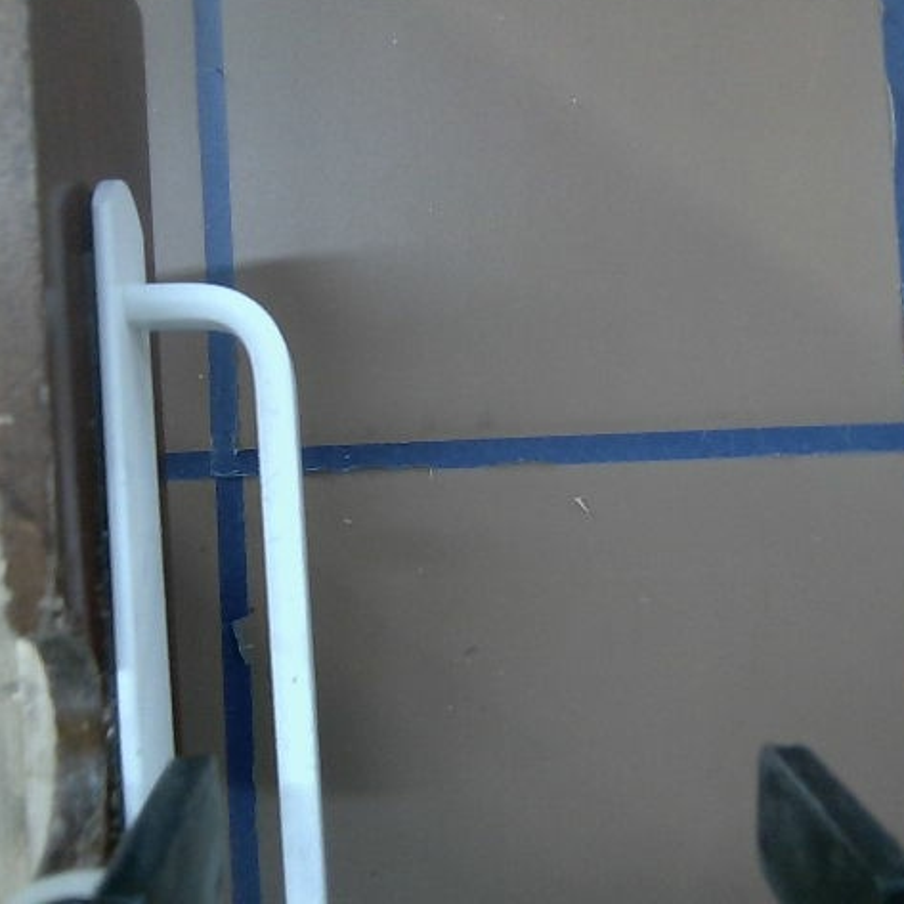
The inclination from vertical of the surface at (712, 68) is 90°.
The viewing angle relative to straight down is 2°.
